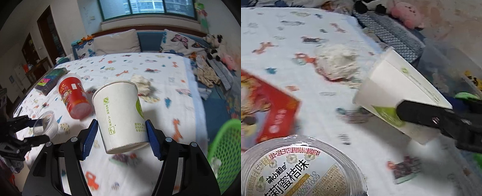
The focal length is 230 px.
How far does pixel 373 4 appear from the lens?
1309 mm

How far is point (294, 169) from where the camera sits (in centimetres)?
10.8

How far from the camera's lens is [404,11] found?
125.1 centimetres

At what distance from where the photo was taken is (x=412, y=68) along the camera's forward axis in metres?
0.222

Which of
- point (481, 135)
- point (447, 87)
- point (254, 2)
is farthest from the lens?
point (254, 2)

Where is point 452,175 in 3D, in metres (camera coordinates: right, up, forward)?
(0.127, -0.095, 0.273)

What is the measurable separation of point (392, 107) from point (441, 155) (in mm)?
140

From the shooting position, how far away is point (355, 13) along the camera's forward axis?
1.363 meters

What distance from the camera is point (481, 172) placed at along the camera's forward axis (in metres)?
0.307

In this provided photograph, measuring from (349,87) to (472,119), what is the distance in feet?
0.679

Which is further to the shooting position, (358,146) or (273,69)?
(273,69)

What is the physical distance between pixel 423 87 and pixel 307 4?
1.081 m

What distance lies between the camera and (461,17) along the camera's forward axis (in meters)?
1.101

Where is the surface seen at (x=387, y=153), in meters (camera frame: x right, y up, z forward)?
(0.032, -0.062, 0.255)

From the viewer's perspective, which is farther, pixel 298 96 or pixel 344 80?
pixel 344 80

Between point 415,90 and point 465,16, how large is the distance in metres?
1.119

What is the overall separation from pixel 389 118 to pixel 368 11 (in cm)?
126.7

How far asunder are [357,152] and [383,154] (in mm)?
34

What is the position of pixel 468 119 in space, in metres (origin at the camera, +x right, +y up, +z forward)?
(0.079, -0.012, 0.151)

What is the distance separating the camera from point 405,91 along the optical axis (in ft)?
0.665

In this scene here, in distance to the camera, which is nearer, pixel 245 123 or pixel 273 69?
pixel 245 123

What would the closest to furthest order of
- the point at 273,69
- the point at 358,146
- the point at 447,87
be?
1. the point at 358,146
2. the point at 273,69
3. the point at 447,87

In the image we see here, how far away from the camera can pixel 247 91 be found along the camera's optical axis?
6.11 inches
